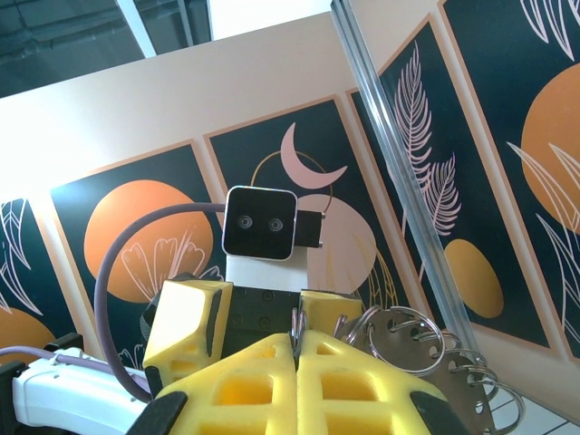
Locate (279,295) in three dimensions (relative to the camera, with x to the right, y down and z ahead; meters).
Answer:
(-0.006, 0.042, 0.201)

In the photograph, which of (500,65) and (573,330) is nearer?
(500,65)

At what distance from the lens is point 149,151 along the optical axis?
2.536ft

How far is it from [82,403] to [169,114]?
24.51 inches

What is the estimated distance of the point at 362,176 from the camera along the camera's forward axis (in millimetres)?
850

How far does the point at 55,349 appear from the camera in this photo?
37.9cm

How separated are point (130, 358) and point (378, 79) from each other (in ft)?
2.72

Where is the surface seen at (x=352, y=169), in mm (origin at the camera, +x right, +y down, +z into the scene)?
(150, -121, 848)

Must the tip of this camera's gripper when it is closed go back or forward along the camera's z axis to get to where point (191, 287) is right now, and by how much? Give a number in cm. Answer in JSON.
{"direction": "forward", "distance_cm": 3.9}

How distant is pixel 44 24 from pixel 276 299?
2.94 m

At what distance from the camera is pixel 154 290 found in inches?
30.02

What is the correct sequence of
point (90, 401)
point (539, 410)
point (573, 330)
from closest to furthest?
1. point (90, 401)
2. point (573, 330)
3. point (539, 410)

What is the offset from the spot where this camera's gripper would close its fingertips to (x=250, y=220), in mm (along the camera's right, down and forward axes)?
(-26, -35, 123)

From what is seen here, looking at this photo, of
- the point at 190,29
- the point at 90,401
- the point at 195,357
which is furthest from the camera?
the point at 190,29

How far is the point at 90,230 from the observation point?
0.74 m

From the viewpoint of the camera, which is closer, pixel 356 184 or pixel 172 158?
pixel 172 158

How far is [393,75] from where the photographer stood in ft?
2.55

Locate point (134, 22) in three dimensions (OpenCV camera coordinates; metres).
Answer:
(-0.935, -1.199, 2.136)

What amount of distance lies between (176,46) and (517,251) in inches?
115.10

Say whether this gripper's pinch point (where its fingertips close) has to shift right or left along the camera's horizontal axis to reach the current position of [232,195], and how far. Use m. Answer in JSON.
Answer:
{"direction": "left", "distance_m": 0.037}

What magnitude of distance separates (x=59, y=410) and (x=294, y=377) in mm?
352

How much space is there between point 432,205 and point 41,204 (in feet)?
2.75

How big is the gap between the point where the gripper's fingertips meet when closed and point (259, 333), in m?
0.10

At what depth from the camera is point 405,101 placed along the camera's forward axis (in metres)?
0.77

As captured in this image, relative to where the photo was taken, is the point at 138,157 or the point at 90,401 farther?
the point at 138,157

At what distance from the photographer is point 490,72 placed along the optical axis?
0.54 meters

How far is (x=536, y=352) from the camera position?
0.65 meters
